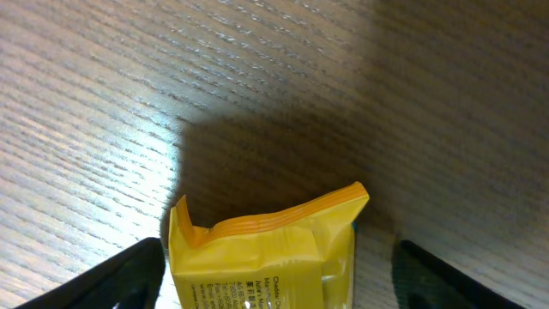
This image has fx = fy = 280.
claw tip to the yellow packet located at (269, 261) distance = 0.025 meters
